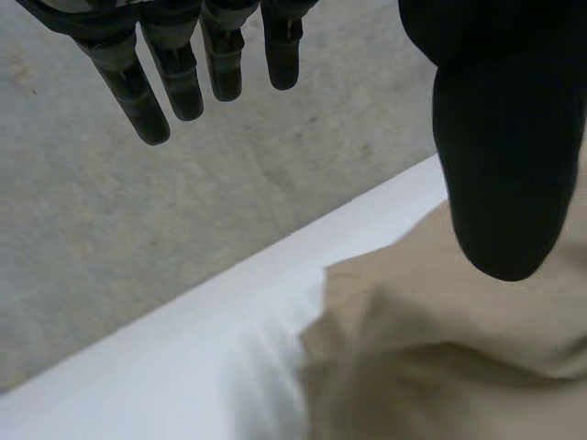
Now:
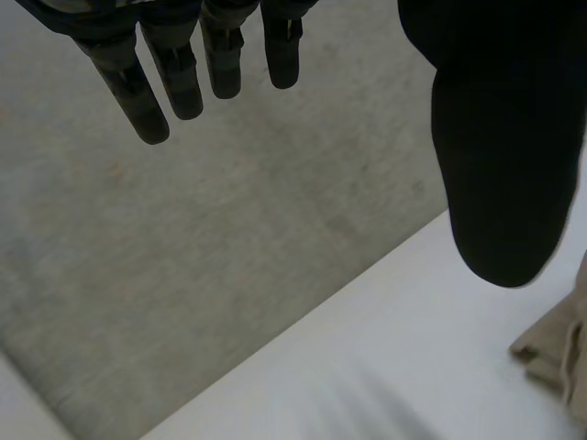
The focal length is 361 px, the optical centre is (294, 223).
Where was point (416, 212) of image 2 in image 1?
[361, 176]
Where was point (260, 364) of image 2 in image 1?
[169, 314]
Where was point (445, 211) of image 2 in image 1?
[391, 179]
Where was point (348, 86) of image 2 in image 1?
[307, 26]
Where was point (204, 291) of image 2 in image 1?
[116, 228]
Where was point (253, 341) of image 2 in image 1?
[167, 290]
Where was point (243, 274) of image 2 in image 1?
[163, 215]
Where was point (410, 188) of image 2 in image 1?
[358, 150]
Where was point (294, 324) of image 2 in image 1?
[215, 277]
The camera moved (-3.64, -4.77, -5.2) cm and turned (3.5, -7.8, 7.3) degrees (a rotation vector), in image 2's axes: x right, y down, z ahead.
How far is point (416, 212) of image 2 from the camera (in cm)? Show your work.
Same point in image 1: (361, 176)
Lens distortion: small
Corrected for the turn = (361, 176) rotated by (-3.5, 7.8, -7.3) degrees = (407, 186)
Parallax in y = 186 - 212 = -26 px
Pixels from centre = 186 - 223 = -37 px
Depth = (focal length * move down - pixels from centre * move ahead) / parallax = (361 * (-4.77) - (-37) * (-5.2)) / (-26) = (-1721.97 - 192.4) / (-26) = -1914.37 / (-26) = 73.6 cm
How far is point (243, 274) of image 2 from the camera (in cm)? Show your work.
Same point in image 1: (163, 215)
Lens distortion: small
Corrected for the turn = (163, 215) rotated by (-3.5, 7.8, -7.3) degrees = (217, 250)
Parallax in x = 217 - 243 = -26 px
Pixels from centre = 217 - 294 = -77 px
Depth = (focal length * move right - pixels from centre * move ahead) / parallax = (361 * (-3.64) - (-77) * (-5.2)) / (-26) = (-1314.04 - 400.4) / (-26) = -1714.44 / (-26) = 65.9 cm
